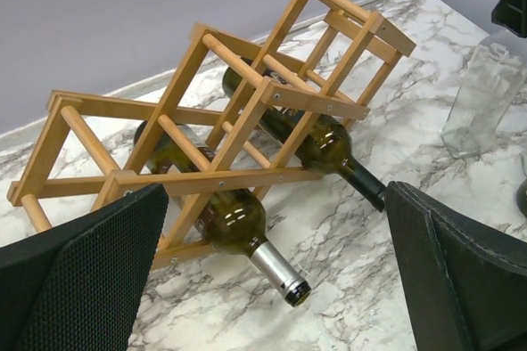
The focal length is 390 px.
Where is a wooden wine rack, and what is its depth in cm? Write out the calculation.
Position in the image: (367, 39)
Edge pixels: (31, 220), (408, 38)
Size in pixels = sqrt((408 - 31)^2 + (220 - 38)^2) = 419 px
True size: about 44.7 cm
Depth = focal length * true size / size in pixels = 390 * 44.7 / 419 = 41.6 cm
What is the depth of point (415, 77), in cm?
69.4
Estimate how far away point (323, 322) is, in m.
0.45
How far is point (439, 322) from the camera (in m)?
0.10
